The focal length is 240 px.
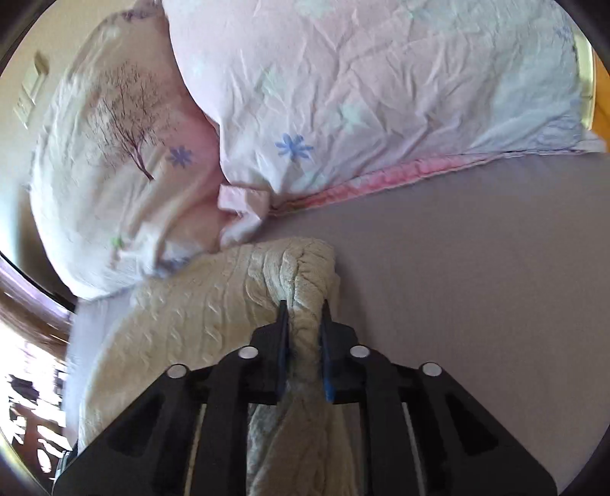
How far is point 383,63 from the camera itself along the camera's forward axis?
0.101 meters

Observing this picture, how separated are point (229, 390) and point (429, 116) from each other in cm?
18.5

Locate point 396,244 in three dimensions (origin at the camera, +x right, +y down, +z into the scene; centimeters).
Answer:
(6.7, -0.5, 16.5)

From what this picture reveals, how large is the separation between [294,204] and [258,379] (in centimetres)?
16.7

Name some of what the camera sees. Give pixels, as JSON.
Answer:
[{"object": "garment", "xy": [214, 305]}]

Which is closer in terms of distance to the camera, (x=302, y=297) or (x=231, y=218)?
(x=302, y=297)

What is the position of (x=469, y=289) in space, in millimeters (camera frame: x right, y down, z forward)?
(105, 25, 123)

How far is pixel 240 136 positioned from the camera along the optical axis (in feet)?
0.508

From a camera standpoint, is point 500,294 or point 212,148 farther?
point 212,148

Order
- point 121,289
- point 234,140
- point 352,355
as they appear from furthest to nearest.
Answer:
point 121,289
point 234,140
point 352,355

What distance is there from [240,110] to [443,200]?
170 millimetres

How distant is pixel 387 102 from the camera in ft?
0.400

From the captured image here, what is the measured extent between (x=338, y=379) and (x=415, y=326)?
0.080 metres

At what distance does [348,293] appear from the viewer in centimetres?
16.0

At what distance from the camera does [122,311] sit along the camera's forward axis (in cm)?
27.4

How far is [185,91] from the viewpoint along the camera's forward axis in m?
0.171

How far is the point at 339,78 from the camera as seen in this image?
0.113 metres

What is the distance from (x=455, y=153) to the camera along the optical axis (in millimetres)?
160
